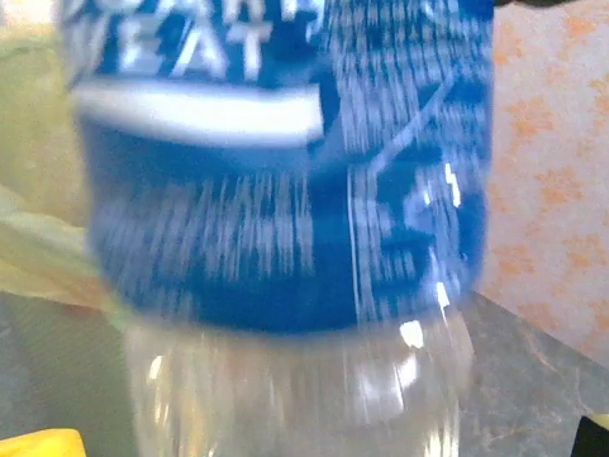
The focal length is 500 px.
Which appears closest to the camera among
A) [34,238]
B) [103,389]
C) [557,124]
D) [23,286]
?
[34,238]

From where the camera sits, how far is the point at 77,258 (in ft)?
0.596

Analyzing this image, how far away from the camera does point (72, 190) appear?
37.9cm

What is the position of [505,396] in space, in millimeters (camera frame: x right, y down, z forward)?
(223, 186, 533)

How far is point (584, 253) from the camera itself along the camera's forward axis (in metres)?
0.625

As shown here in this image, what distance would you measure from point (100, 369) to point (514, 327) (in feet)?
1.753

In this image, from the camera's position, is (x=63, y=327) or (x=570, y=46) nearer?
(x=63, y=327)

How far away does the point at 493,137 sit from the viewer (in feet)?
2.101

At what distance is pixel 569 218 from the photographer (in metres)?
0.621

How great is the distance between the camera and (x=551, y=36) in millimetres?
561

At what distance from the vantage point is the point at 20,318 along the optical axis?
0.852ft

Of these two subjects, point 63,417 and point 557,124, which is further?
point 557,124

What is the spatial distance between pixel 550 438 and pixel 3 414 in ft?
1.703

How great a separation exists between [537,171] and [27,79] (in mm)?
558

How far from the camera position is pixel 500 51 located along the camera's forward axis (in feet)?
1.959

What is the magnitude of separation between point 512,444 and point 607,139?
359 millimetres

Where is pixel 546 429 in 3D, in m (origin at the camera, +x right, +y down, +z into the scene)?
(0.258, 0.214, 0.508)
